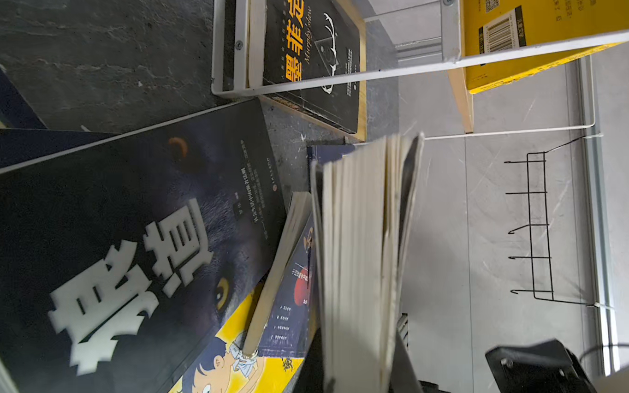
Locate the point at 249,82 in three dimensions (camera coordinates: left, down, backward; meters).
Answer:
(0.053, -0.091, -0.265)

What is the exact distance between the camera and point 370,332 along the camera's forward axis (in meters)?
0.07

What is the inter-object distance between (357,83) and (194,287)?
0.33 m

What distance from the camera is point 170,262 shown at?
21.3 centimetres

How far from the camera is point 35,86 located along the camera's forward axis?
183mm

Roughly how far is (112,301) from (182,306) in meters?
0.05

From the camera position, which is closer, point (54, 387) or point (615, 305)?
point (54, 387)

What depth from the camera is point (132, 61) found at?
0.22m

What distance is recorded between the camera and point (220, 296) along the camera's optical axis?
0.25m

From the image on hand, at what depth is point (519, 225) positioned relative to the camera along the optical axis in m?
0.75

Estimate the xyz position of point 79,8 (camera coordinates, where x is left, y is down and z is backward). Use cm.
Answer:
(13.7, -10.5, -19.7)

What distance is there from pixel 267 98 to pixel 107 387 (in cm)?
21.5

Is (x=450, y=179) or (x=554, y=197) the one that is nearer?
(x=554, y=197)

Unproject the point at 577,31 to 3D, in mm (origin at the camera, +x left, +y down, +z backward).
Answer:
(-178, -104, -179)

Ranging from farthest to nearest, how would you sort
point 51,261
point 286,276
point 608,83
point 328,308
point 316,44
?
point 608,83, point 316,44, point 286,276, point 51,261, point 328,308

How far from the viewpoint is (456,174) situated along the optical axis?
0.83 m

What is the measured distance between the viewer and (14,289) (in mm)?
143

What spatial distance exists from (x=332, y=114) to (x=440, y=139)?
0.60 m

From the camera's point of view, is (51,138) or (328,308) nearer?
(328,308)

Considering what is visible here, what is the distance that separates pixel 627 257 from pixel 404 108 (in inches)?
25.61

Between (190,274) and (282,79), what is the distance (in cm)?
16.8

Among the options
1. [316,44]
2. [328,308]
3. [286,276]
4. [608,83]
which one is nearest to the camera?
[328,308]

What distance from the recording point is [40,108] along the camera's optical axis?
0.606 feet
